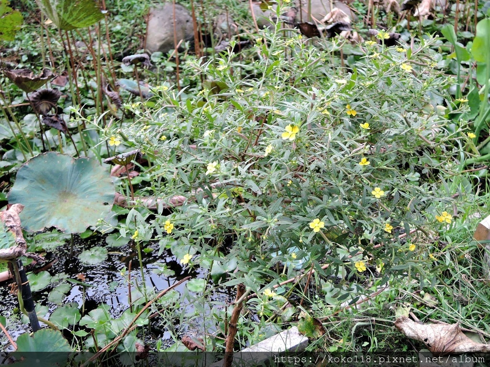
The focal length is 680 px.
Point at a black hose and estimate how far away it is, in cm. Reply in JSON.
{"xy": [27, 297], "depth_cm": 138.8}
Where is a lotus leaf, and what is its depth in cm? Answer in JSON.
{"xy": [61, 192], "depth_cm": 179.6}
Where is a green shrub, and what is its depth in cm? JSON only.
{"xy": [298, 162], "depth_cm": 121.5}
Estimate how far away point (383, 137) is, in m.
1.28
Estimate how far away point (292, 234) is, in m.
1.21
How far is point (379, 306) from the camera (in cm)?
153.3
